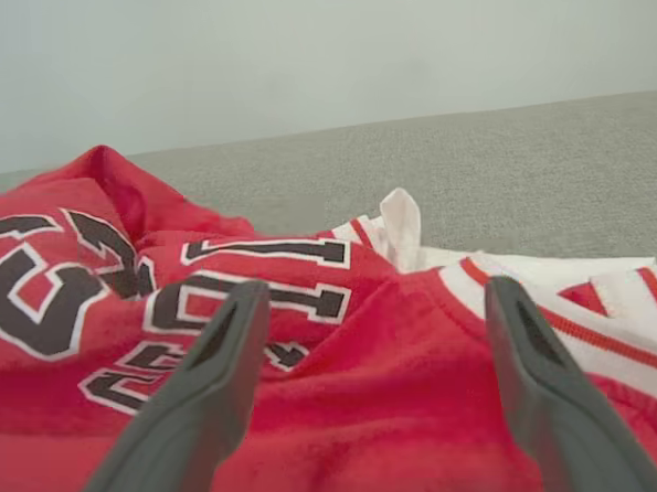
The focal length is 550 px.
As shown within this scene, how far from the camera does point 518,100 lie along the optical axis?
594 millimetres

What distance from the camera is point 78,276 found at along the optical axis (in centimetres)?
21.3

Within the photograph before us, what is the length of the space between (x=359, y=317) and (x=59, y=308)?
113 mm

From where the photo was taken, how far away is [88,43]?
63.9 centimetres

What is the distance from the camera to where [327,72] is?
0.614 metres

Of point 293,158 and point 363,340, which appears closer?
point 363,340

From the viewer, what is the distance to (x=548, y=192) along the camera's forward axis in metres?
0.292

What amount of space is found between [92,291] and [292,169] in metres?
0.198

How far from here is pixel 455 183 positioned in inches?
12.57

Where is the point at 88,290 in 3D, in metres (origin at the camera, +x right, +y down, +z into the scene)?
(-0.086, 0.017, 0.208)

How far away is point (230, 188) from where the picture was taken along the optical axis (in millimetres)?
373

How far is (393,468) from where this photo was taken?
0.487 ft

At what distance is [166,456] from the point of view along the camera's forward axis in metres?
0.073

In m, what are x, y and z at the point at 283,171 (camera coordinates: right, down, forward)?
(-0.029, -0.051, 0.381)

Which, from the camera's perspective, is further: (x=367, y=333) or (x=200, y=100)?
(x=200, y=100)

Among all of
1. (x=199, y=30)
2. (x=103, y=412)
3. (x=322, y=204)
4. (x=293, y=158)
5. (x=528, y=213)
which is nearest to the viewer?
(x=103, y=412)

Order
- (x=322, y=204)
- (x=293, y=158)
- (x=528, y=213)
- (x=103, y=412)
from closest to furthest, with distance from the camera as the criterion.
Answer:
(x=103, y=412) < (x=528, y=213) < (x=322, y=204) < (x=293, y=158)

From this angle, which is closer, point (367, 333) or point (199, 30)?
point (367, 333)

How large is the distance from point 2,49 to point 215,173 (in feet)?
1.369

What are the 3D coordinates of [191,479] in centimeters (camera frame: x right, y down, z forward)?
(-1.9, 3.2, 7.5)

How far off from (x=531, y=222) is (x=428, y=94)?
374 millimetres

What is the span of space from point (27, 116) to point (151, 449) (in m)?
0.726

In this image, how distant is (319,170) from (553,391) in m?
0.308
